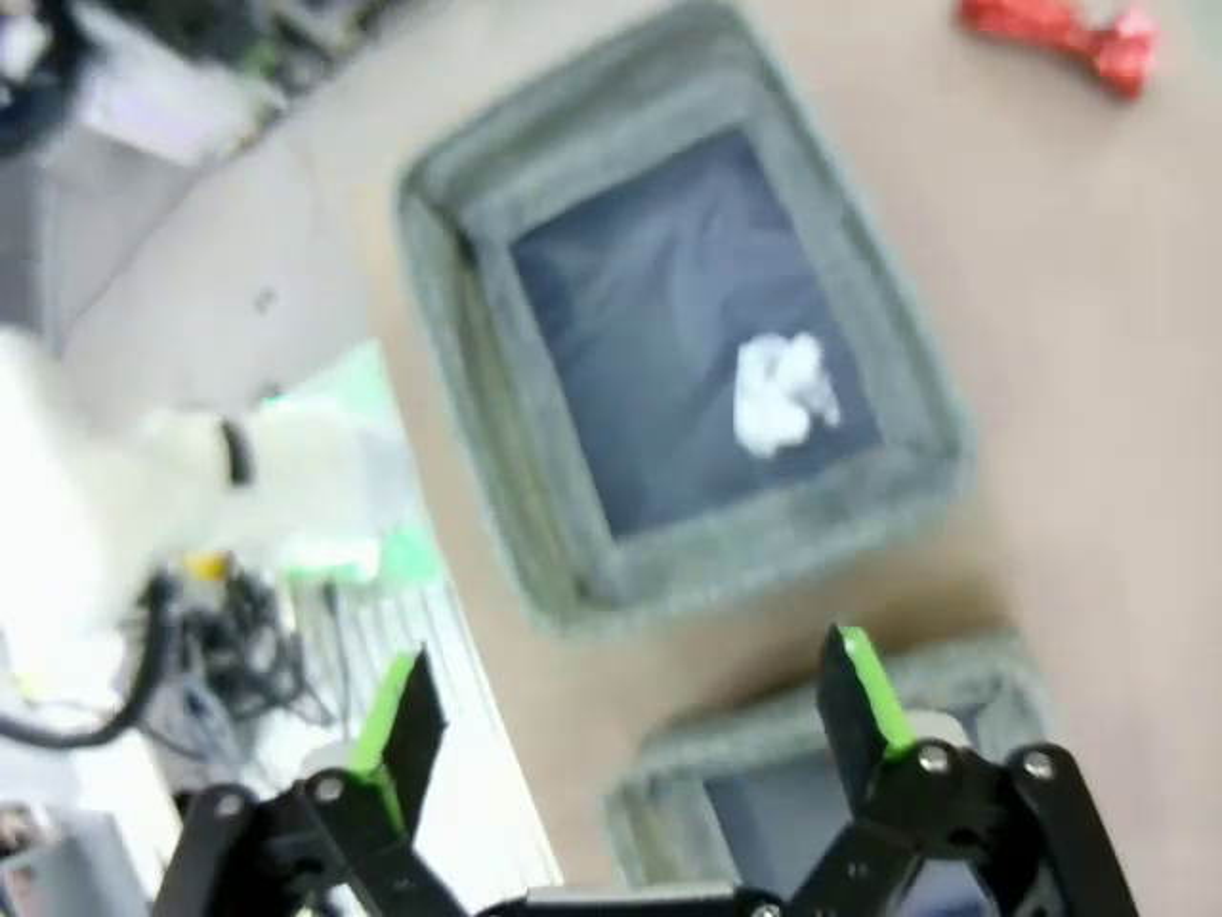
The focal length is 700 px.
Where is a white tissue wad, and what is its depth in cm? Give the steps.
Location: (783, 400)
Opposite edges: (734, 398), (833, 393)
Span in pixels = √((833 - 734)² + (398 - 393)²) = 99 px
Actual span ≈ 5.3 cm
Distance = focal length · actual span / span in pixels = 700 · 5.3 / 99 = 37.5 cm
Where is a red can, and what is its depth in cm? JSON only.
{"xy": [1060, 39], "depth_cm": 26.6}
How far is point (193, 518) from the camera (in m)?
0.428
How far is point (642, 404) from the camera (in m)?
0.390
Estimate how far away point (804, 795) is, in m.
0.349
